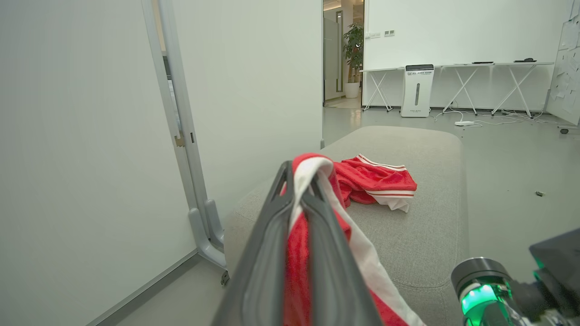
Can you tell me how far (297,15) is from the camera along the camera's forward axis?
1120 mm

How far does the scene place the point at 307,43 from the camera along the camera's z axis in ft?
4.033

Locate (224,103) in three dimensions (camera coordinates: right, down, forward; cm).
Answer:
(-24.3, -19.7, 82.4)

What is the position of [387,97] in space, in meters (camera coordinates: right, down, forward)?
(1.544, -0.936, 3.546)

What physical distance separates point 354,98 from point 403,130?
3.738 m

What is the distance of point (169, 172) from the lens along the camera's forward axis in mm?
685

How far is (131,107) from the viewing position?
0.579 m

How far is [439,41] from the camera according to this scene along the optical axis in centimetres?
271.2

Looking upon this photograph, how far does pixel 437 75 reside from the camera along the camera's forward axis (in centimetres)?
288.2

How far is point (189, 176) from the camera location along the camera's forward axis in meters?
0.745

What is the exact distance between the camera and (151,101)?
618 millimetres

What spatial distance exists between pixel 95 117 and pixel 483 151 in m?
2.226

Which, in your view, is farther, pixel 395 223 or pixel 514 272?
pixel 514 272

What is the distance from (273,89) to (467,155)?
1.508m

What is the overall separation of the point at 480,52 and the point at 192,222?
11.048 feet

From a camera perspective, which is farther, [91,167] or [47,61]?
[91,167]

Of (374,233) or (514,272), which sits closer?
(374,233)
